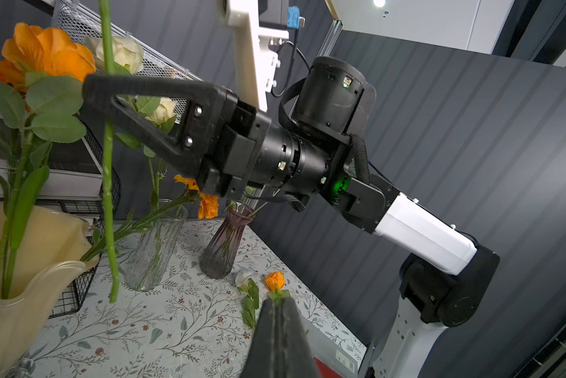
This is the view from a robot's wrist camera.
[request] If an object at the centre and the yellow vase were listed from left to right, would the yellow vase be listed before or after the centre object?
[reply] before
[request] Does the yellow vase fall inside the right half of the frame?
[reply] no
